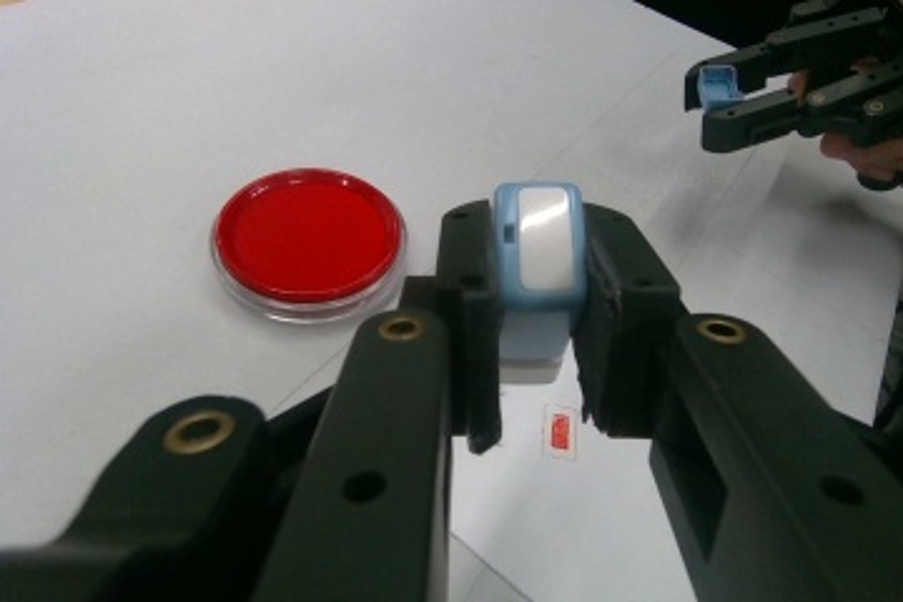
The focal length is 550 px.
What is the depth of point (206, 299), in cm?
21.6
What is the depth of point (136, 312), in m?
0.207
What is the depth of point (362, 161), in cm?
28.4
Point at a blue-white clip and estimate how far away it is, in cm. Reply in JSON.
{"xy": [540, 232], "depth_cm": 10.1}
